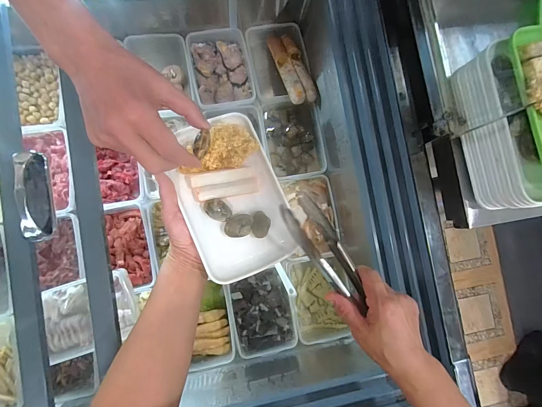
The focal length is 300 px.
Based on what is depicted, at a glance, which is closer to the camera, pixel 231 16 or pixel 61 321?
pixel 61 321

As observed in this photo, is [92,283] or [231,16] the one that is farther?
[231,16]

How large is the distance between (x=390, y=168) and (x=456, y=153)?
0.313 feet

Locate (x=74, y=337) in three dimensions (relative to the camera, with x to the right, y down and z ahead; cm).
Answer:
(-37.0, 25.2, 57.0)

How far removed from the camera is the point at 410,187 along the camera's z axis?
0.47 meters

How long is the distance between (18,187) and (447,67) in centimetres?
64.7

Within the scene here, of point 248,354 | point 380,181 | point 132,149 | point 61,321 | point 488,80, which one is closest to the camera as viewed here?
point 132,149

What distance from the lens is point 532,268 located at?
1412 millimetres

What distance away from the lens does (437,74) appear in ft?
1.44

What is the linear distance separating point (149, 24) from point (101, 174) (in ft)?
1.18

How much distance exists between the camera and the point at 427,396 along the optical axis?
0.31 metres

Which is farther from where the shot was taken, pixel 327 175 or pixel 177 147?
pixel 327 175

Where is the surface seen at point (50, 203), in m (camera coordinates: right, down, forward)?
(-0.303, 0.000, 0.416)

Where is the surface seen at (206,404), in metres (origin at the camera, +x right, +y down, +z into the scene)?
(-0.105, 0.325, 0.490)

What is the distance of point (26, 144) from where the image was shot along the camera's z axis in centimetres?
60.4

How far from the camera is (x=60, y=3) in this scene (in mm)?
272

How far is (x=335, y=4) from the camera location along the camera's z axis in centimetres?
54.2

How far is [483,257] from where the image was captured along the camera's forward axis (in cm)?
129.8

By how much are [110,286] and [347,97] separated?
1.577 ft

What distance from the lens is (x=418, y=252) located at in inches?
18.46

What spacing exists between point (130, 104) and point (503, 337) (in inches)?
64.68

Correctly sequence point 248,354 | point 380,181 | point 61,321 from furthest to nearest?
point 248,354
point 61,321
point 380,181

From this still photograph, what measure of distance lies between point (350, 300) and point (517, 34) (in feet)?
1.20
